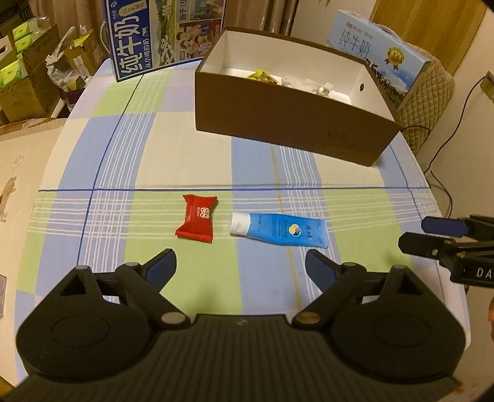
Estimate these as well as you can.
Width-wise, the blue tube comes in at 41 millimeters.
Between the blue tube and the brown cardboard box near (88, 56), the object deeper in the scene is the brown cardboard box.
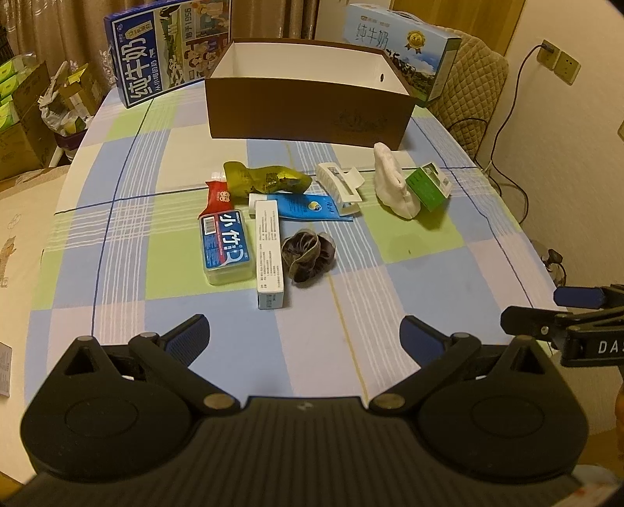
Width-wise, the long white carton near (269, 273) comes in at 26 millimeters.
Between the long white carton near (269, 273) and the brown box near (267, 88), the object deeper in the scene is the brown box.
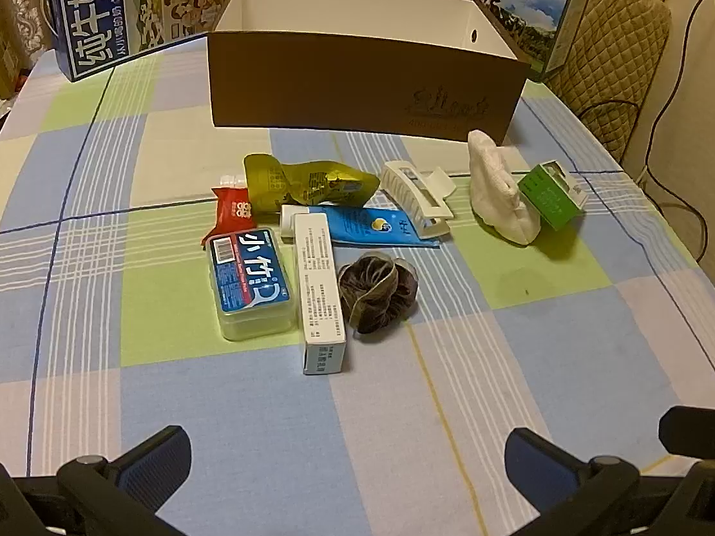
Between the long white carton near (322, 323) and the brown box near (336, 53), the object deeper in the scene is the brown box.
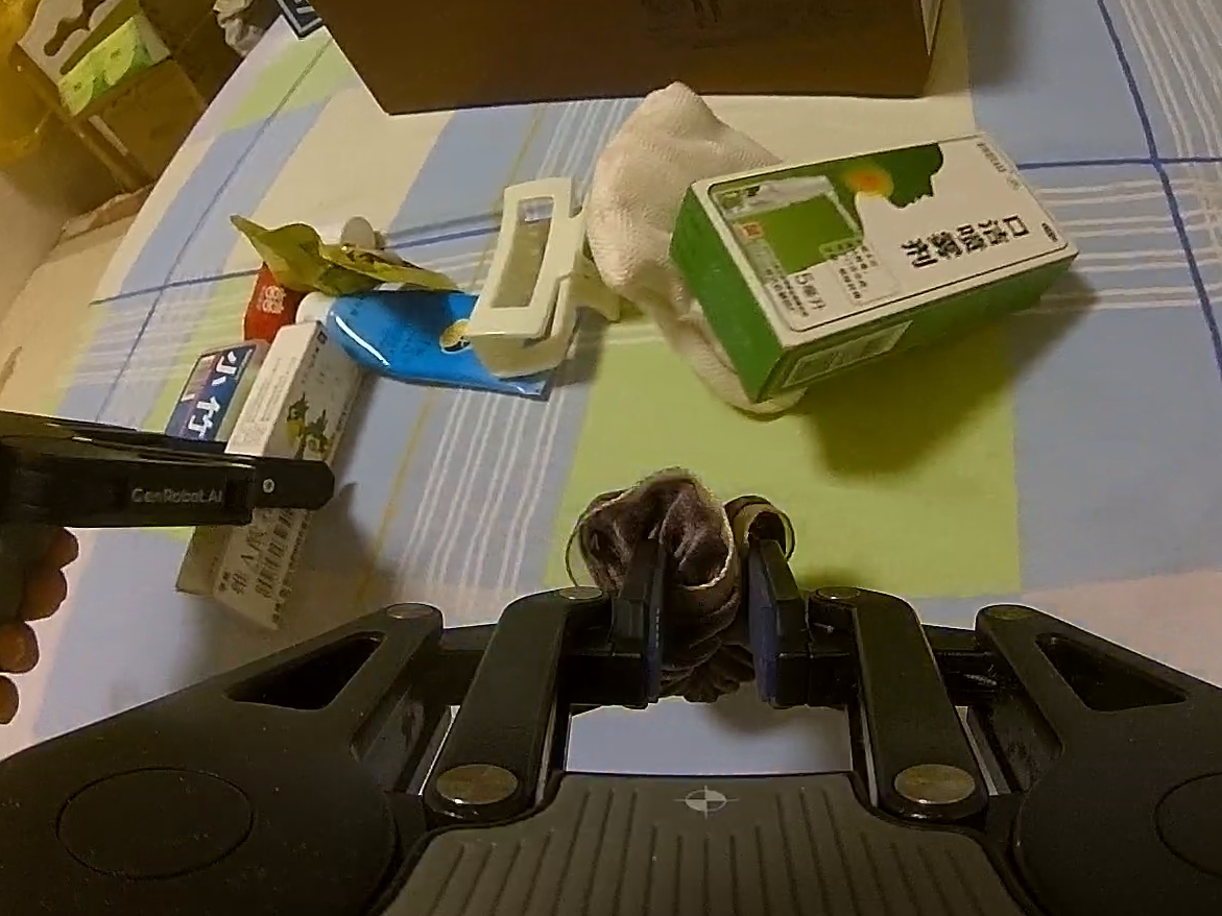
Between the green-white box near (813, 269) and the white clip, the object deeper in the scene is the white clip.
